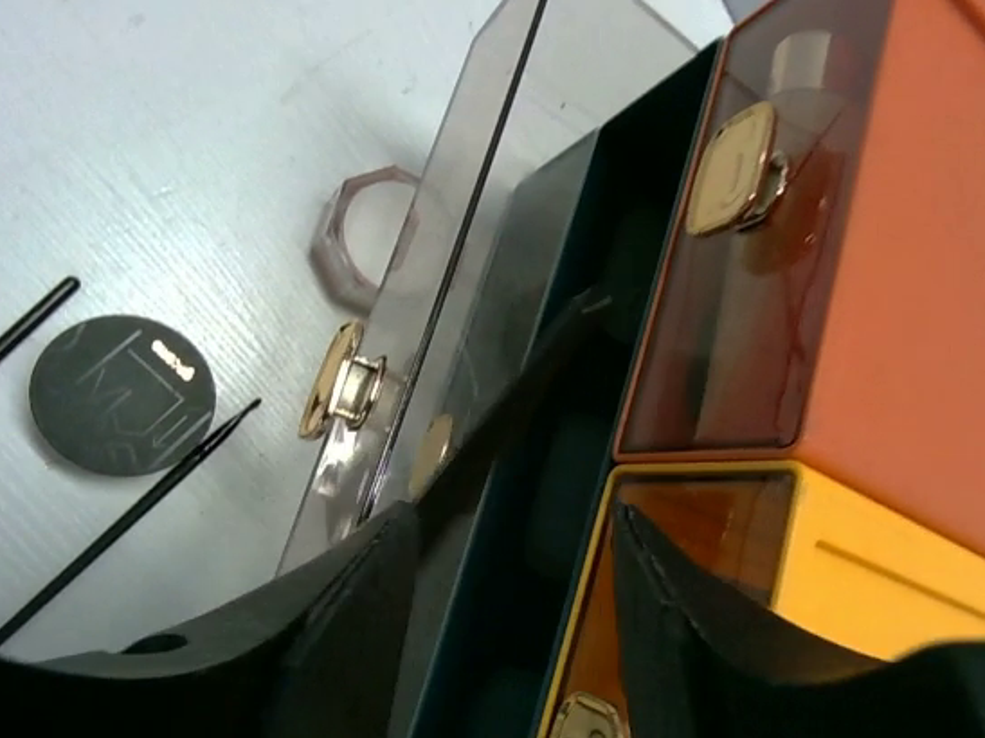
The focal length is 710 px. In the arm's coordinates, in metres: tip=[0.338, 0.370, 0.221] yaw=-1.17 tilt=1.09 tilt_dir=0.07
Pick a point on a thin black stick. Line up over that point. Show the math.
Thin black stick: pixel (211, 441)
Where the gripper would land: (296, 517)
Offset right in the image ≈ -0.038 m
Offset up in the image ≈ 0.033 m
Image right, in the arm's axes = (cos(yaw), sin(yaw)) = (cos(-1.17), sin(-1.17)) = (0.390, -0.921)
Image up, in the arm's axes = (-sin(yaw), cos(yaw)) = (0.921, 0.390)
Move = offset right * image right + offset up * image up = -0.038 * (0.390, -0.921) + 0.033 * (0.921, 0.390) = (0.016, 0.048) m
New position = tip + move = (0.338, 0.370) + (0.016, 0.048) = (0.354, 0.418) m
Length of the move = sqrt(0.016^2 + 0.048^2) = 0.051 m
Lined up before moving (within 0.02 m)? 0.051 >= 0.02, so no
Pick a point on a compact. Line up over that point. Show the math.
Compact: pixel (123, 395)
Where the gripper would land: (296, 517)
Offset right in the image ≈ -0.073 m
Offset up in the image ≈ 0.046 m
Image right, in the arm's axes = (cos(yaw), sin(yaw)) = (cos(-1.17), sin(-1.17)) = (0.390, -0.921)
Image up, in the arm's axes = (-sin(yaw), cos(yaw)) = (0.921, 0.390)
Move = offset right * image right + offset up * image up = -0.073 * (0.390, -0.921) + 0.046 * (0.921, 0.390) = (0.014, 0.085) m
New position = tip + move = (0.338, 0.370) + (0.014, 0.085) = (0.352, 0.455) m
Length of the move = sqrt(0.014^2 + 0.085^2) = 0.086 m
Lined up before moving (within 0.02 m)? 0.086 >= 0.02, so no
